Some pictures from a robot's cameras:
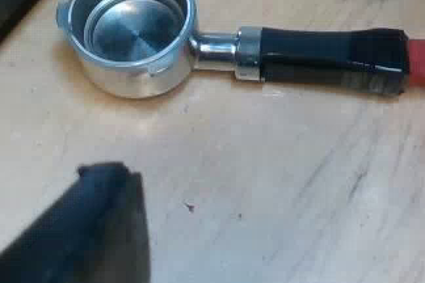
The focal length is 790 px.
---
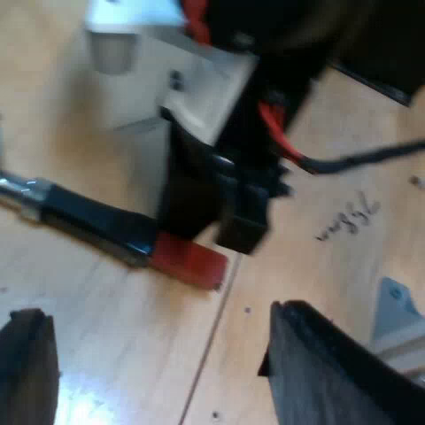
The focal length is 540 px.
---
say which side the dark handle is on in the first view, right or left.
right

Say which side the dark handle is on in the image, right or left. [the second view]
left

